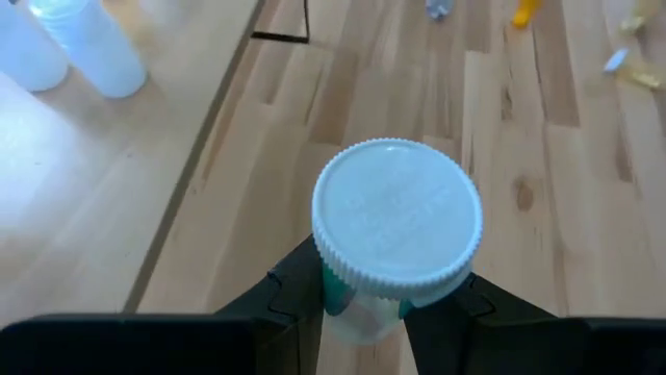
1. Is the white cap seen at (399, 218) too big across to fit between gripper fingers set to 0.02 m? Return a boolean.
True
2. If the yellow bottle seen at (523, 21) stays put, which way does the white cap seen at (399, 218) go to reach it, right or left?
Right
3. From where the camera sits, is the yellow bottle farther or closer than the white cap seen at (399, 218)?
Farther
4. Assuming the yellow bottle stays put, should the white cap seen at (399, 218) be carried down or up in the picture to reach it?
Up
